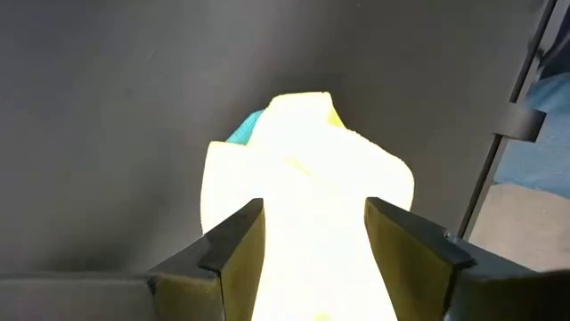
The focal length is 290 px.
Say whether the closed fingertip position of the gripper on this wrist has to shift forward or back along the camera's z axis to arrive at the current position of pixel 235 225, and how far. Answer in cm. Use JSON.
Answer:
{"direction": "back", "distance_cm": 2.9}

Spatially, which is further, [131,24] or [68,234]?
[68,234]

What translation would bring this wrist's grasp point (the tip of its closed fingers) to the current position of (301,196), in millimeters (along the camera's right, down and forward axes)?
(-1, 1, 68)

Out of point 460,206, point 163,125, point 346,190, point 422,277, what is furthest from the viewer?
point 460,206

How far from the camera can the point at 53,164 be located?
211mm

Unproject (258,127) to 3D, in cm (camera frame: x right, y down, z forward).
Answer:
(-1.9, -2.3, 18.7)

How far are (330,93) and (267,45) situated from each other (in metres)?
0.06

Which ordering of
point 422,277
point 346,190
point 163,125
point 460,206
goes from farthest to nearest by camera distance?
point 460,206 → point 163,125 → point 346,190 → point 422,277

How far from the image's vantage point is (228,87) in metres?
0.21

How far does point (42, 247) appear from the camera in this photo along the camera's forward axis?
224 mm

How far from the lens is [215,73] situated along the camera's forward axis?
0.21 m

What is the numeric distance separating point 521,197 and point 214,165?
1.20 metres

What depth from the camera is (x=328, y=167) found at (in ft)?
0.60

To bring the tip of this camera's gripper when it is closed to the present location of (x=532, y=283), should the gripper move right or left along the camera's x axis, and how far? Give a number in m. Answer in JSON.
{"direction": "right", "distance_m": 0.024}

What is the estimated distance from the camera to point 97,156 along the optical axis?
213 mm

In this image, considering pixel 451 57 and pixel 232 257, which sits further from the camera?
pixel 451 57

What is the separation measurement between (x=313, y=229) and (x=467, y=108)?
16.0 centimetres

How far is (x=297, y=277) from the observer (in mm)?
176

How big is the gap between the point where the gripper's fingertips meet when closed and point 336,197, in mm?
75

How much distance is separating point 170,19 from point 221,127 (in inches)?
3.18

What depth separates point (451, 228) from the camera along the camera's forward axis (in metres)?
0.25

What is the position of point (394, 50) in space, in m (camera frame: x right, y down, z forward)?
(0.080, -0.084, 0.214)

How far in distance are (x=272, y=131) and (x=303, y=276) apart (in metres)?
0.09

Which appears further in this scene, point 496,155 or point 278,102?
point 496,155

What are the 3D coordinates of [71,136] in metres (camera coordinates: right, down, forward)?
(-0.157, -0.019, 0.208)

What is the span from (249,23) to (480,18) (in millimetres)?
172

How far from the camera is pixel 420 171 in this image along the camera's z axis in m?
0.24
